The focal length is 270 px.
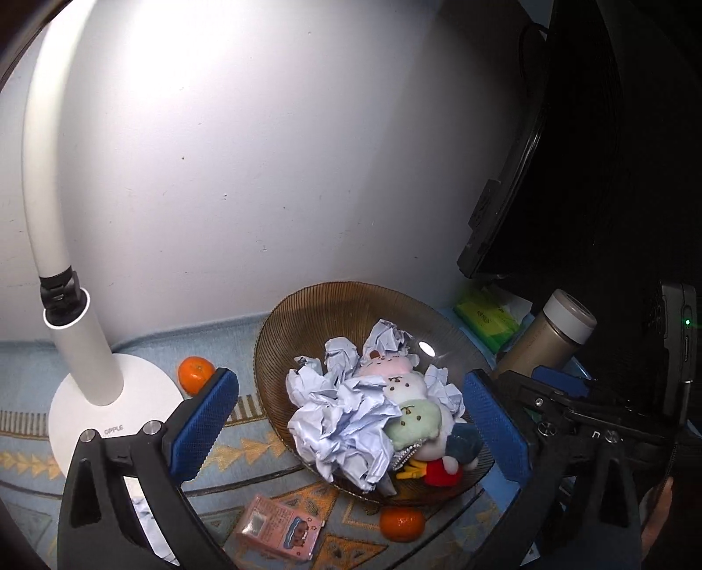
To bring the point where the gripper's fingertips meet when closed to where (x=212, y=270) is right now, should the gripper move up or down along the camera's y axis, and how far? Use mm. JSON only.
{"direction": "up", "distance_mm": 57}

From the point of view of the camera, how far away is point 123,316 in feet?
0.67

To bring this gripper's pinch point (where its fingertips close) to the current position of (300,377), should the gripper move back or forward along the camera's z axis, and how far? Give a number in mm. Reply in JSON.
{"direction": "forward", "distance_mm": 103}

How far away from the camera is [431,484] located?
0.19 m

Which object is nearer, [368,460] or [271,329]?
[368,460]

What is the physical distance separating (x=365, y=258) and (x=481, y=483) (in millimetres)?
317

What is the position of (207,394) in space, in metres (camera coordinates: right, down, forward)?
(-0.052, 0.037, 0.084)

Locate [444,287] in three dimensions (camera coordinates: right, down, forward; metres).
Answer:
(0.177, -0.010, 0.474)

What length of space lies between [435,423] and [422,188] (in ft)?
0.84

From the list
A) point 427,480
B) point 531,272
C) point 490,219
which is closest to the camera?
point 427,480

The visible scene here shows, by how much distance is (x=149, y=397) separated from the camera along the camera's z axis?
0.18 m

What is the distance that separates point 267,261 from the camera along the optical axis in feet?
0.87

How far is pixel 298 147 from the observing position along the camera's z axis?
0.20m

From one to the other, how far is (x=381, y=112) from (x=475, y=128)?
0.494 ft

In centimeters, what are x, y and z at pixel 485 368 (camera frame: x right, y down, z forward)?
(17.2, 9.4, 29.7)

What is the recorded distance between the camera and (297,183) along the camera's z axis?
22.7 centimetres

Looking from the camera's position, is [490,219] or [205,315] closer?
[490,219]

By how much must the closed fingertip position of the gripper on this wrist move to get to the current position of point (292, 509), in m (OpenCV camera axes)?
(-0.043, 0.134, 0.026)

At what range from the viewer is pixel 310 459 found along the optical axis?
15.4 cm

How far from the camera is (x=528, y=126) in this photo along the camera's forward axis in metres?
0.18

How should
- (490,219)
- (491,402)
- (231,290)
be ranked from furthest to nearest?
(231,290), (490,219), (491,402)

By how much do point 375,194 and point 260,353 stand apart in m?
0.20

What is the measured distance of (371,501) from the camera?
0.14 metres

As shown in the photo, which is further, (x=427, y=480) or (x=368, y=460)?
(x=427, y=480)

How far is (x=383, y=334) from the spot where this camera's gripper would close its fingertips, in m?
0.19

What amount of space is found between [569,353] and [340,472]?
264mm

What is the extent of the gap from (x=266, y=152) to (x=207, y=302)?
6.37 inches
